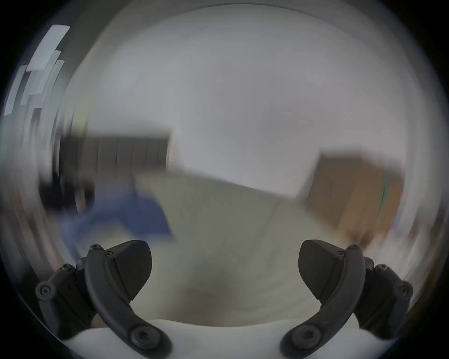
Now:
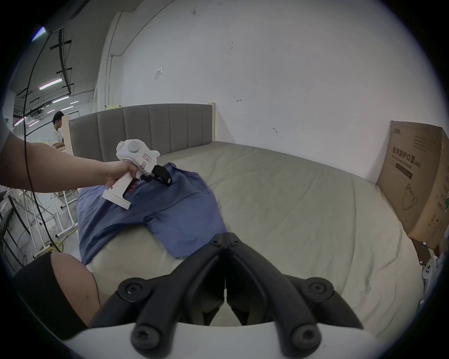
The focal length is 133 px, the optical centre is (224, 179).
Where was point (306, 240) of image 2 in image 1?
[222, 237]
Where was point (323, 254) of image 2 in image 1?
[233, 244]
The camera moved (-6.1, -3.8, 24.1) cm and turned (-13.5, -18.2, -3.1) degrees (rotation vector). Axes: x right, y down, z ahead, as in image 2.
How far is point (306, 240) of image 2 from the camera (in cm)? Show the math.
Same point in image 1: (222, 237)
Lens distortion: too large to triangulate
Depth by eye ~ 26.7 cm
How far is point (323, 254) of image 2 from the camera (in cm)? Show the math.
Same point in image 1: (233, 244)
Lens distortion: too large to triangulate
Depth by eye ~ 22.1 cm
